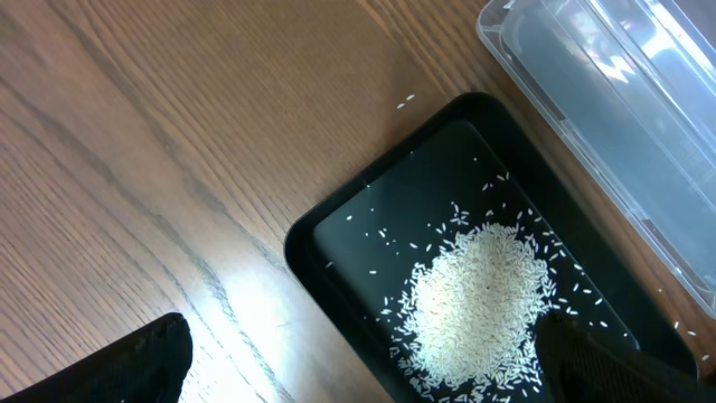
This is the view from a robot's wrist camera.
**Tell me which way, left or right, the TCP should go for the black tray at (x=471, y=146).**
Right.

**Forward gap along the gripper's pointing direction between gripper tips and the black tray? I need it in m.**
0.210 m.

